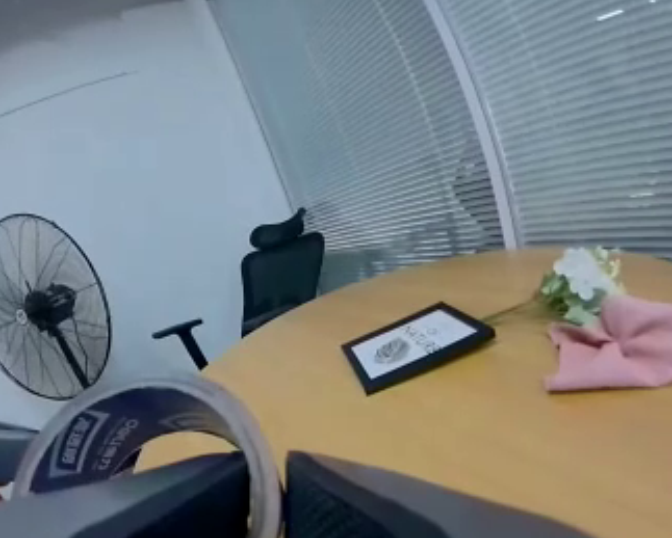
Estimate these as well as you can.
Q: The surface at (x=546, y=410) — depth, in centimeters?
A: 28.8 centimeters
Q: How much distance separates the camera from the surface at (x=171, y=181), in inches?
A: 57.8 inches
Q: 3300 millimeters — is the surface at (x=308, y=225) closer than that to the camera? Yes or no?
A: Yes
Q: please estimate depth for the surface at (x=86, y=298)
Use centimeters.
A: 100.3 centimeters
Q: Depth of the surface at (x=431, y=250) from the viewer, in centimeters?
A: 111.8 centimeters
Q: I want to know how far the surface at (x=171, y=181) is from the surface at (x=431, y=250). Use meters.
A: 1.285 meters
